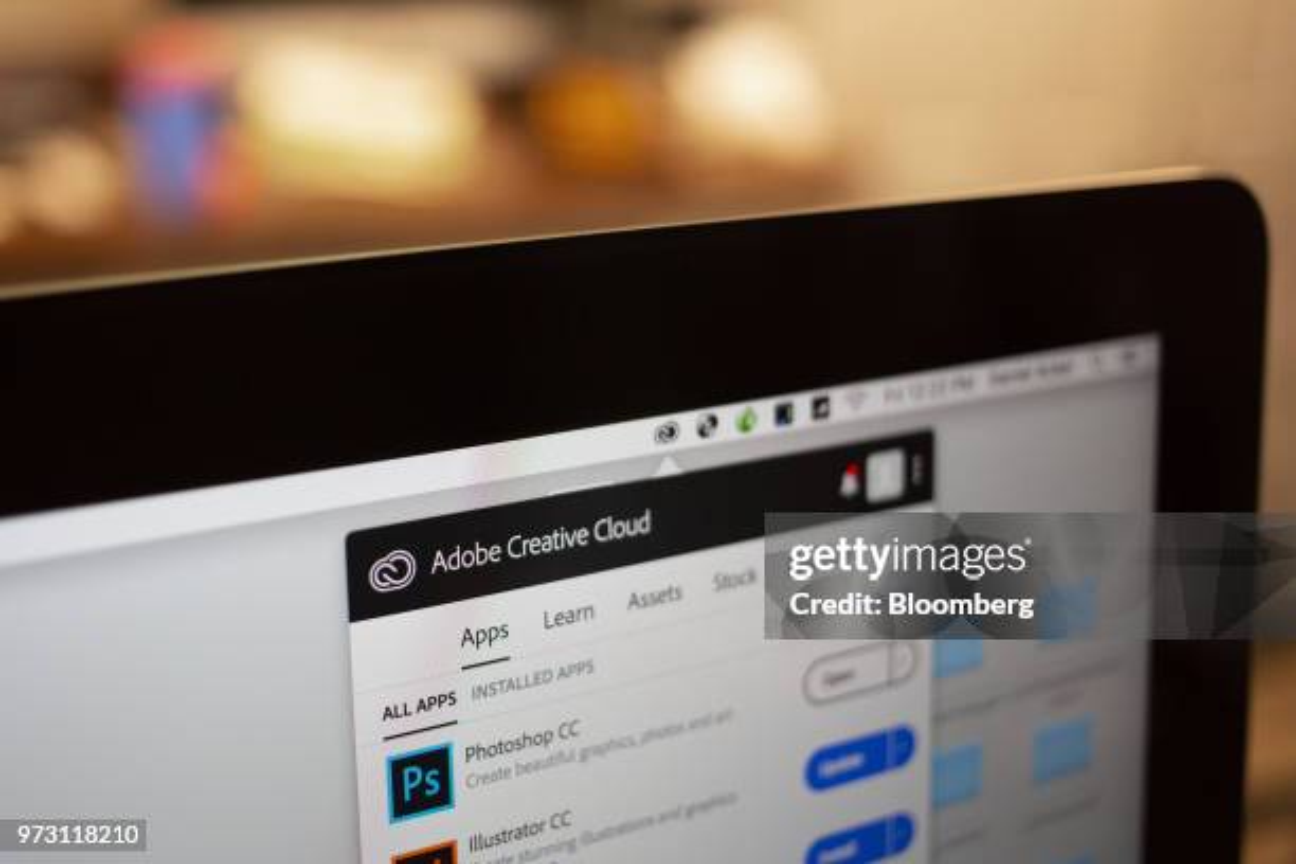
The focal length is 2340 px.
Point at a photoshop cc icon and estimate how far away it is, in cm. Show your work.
Position in the image: (420, 782)
Opposite edges: (390, 820), (447, 744)
Apparent span = √((447 − 390)² + (820 − 744)²) = 95 px
Actual span ≈ 1.2 cm
Distance = focal length × actual span ÷ apparent span = 2340 × 1.2 ÷ 95 = 29.6 cm
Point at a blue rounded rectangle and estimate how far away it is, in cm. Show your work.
Position in the image: (860, 759)
Opposite edges: (805, 776), (915, 740)
Apparent span = √((915 − 805)² + (776 − 740)²) = 116 px
Actual span ≈ 1.6 cm
Distance = focal length × actual span ÷ apparent span = 2340 × 1.6 ÷ 116 = 32.3 cm
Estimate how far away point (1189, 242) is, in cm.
34.7
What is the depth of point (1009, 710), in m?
0.346
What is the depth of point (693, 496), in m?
0.311
